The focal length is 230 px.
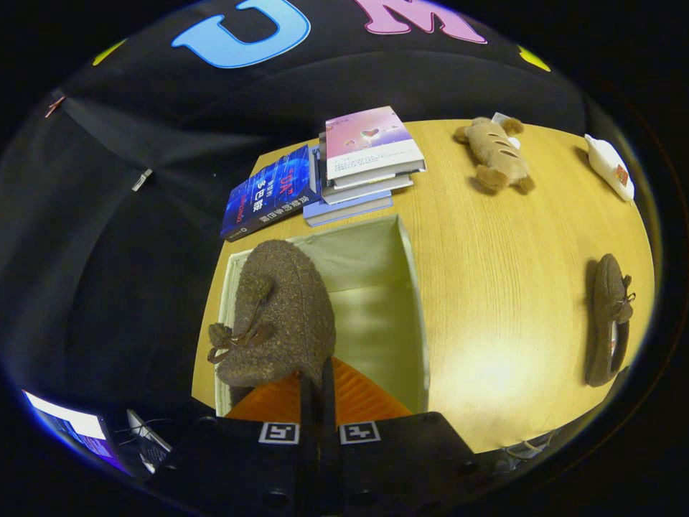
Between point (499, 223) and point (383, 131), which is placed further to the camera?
point (383, 131)

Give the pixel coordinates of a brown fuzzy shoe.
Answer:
(278, 312)

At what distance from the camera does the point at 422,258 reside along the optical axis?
36.1 cm

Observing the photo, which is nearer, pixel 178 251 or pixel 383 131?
pixel 383 131

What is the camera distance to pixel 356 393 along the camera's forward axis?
0.10 m

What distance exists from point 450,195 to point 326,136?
0.29 m

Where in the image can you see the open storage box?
(411, 287)

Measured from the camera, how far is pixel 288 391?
0.10m

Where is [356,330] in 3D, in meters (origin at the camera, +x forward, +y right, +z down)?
(0.332, 0.019, 0.121)

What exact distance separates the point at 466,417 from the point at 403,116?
2.612ft

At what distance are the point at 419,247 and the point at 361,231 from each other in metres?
0.18

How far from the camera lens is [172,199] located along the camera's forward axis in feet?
2.37

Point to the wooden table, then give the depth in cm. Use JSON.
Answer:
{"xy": [501, 287], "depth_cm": 29.0}

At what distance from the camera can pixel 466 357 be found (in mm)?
266

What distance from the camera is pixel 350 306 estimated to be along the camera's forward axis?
13.87 inches

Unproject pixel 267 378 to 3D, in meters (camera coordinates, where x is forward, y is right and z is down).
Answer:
(0.107, -0.040, 0.074)

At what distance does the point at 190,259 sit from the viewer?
2.537ft

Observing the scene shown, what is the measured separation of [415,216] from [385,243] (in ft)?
0.64

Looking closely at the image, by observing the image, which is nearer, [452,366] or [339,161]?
[452,366]

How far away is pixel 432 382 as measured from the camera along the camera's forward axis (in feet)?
0.88
